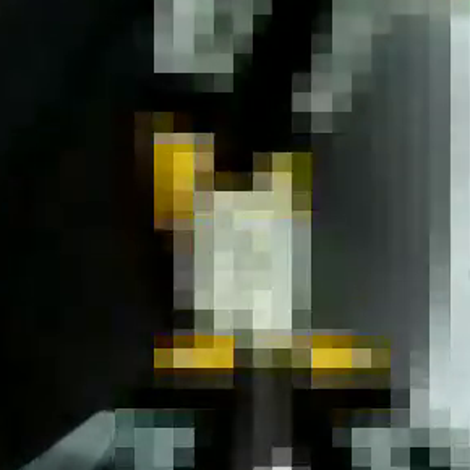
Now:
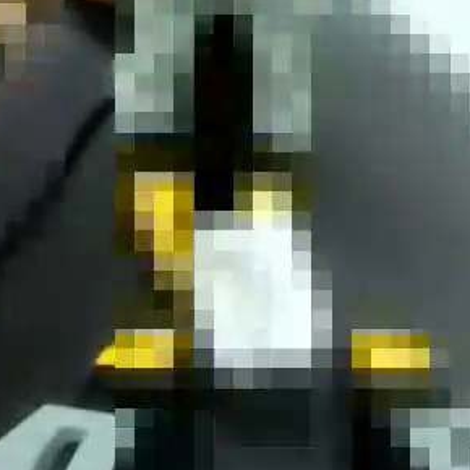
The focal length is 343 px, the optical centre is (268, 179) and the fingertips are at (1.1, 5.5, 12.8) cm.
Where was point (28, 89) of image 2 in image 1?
out of view
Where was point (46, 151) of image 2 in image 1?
[46, 59]
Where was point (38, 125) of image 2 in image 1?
[41, 12]
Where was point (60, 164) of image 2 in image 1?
[62, 78]
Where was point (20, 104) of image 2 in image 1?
out of view
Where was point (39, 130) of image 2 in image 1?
[42, 22]
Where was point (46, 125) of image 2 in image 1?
[47, 17]
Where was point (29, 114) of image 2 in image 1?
out of view
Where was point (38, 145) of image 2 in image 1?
[35, 44]
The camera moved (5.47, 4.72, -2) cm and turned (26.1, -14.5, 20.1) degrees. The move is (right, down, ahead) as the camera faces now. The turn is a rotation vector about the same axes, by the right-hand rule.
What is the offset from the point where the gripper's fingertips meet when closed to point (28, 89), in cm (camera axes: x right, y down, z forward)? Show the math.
In image 1: out of view, so can't triangulate
Estimated depth: about 15.8 cm
Right of the camera: about -13.9 cm
Down from the camera: about -5.2 cm
Offset = (right, down, depth) - fingertips = (-13.9, -5.2, 15.8) - (1.1, 5.5, 12.8) = (-15.0, -10.7, 3.0) cm
Between the fingers? no
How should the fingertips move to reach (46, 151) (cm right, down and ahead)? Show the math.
In image 1: (46, 59)
Lens distortion: significant, but it mostly cancels in the depth
With the camera's turn undone = (46, 59) rotated by (-26.1, 14.5, -20.1) degrees = (156, 281)
Disparity in y = 281 - 151 = 130 px
Pixels from centre = 281 - 179 = 102 px
Depth = (focal length * move down - pixels from centre * move ahead) / disparity = (343 * 4.72 - 102 * (-2)) / 130 = (1618.96 - (-204)) / 130 = 1822.96 / 130 = 14.0 cm
Right of the camera: about -10.7 cm
Down from the camera: about -1.3 cm
Offset = (right, down, depth) - fingertips = (-10.7, -1.3, 14.0) - (1.1, 5.5, 12.8) = (-11.8, -6.8, 1.2) cm
Between the fingers? no
